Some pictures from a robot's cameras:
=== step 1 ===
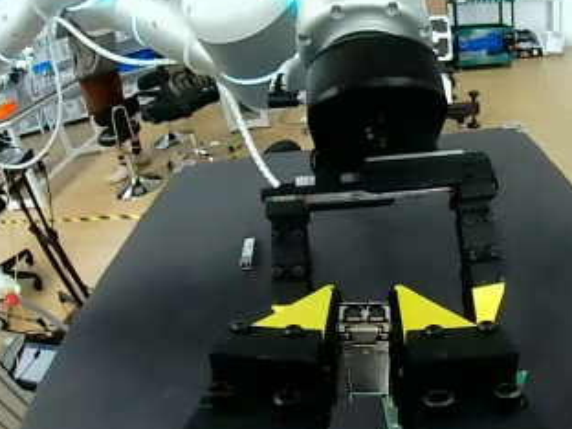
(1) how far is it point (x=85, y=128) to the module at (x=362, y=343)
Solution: Approx. 489.5 centimeters.
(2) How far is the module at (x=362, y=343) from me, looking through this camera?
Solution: Approx. 10.5 centimeters.
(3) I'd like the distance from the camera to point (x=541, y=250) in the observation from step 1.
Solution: Approx. 36.6 centimeters.
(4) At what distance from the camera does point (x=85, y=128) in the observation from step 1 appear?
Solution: Approx. 419.9 centimeters.
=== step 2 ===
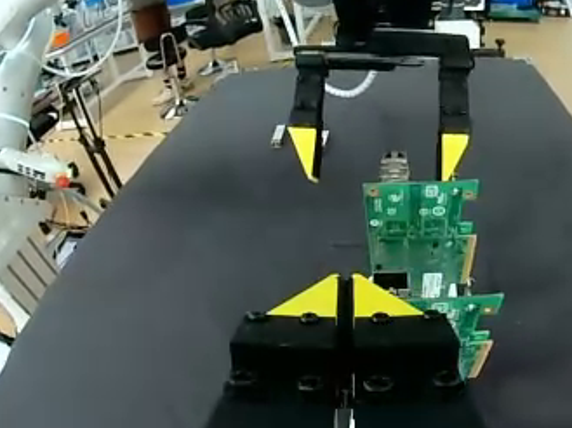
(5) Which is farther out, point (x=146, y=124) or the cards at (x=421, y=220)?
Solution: Point (x=146, y=124).
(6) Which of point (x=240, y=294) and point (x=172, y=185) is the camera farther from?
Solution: Point (x=172, y=185).
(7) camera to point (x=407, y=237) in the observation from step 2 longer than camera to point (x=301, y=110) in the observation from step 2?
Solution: No.
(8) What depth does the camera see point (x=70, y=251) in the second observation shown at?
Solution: Approx. 110.4 centimeters.
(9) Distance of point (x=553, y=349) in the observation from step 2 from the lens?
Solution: Approx. 22.0 centimeters.
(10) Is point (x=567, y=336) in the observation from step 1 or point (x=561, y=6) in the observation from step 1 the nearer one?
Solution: Point (x=567, y=336) in the observation from step 1.
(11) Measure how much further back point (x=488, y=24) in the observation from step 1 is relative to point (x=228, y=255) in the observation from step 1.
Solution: Approx. 264.2 centimeters.
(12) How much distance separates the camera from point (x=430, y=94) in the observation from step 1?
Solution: Approx. 15.5 centimeters.
